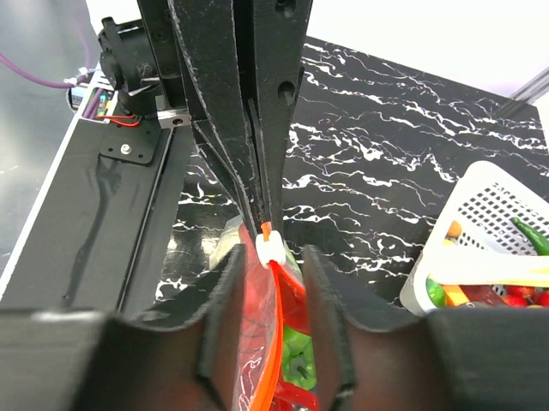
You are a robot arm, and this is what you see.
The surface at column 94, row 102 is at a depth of 48.7 centimetres.
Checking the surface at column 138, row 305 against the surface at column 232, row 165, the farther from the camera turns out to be the surface at column 138, row 305.
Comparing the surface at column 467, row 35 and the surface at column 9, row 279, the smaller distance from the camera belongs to the surface at column 9, row 279.
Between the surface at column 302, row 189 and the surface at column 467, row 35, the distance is 47.3 centimetres.
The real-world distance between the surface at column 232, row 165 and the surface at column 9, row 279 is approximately 37.6 centimetres.
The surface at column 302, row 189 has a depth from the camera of 51.7 centimetres.
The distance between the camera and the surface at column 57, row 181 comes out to 42.9 centimetres.
